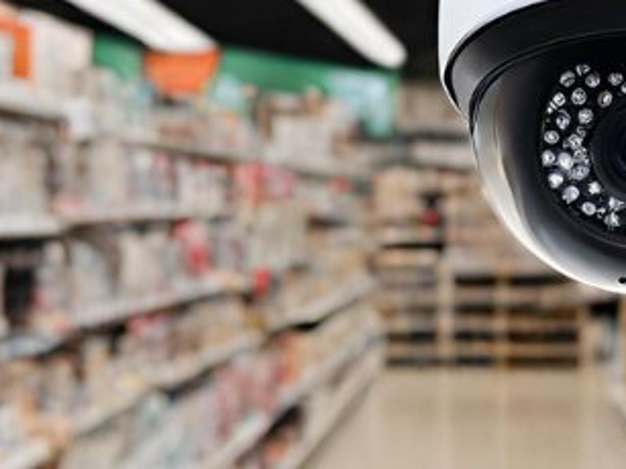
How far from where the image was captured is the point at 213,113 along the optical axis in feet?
21.6

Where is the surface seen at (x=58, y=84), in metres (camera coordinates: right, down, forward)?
(-0.78, -0.46, 4.15)

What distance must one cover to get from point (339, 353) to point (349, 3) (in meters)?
3.04

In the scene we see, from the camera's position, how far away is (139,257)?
4904 mm

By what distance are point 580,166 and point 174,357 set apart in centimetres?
479

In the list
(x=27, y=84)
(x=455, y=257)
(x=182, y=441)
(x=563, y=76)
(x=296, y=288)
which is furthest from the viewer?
(x=455, y=257)

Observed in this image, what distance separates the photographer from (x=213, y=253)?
6.25 metres

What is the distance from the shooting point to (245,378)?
6.67 meters

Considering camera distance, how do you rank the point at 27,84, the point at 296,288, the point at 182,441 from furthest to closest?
the point at 296,288, the point at 182,441, the point at 27,84

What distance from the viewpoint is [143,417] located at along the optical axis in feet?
15.9

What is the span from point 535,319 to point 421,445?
5.40 m

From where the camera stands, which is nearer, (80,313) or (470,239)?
(80,313)

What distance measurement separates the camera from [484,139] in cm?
76

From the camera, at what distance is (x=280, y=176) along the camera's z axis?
26.7 feet

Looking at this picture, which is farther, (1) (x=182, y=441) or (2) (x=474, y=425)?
(2) (x=474, y=425)

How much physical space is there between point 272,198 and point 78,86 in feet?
11.3

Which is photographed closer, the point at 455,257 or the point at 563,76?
the point at 563,76

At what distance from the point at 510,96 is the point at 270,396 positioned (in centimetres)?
660

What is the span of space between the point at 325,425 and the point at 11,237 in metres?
5.27

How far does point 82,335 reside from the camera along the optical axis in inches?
175

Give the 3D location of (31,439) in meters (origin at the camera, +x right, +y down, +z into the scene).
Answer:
(-0.77, 0.57, 3.64)

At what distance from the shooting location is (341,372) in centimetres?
1061

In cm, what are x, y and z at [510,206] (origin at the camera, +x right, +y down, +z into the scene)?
(12, -2, 75)
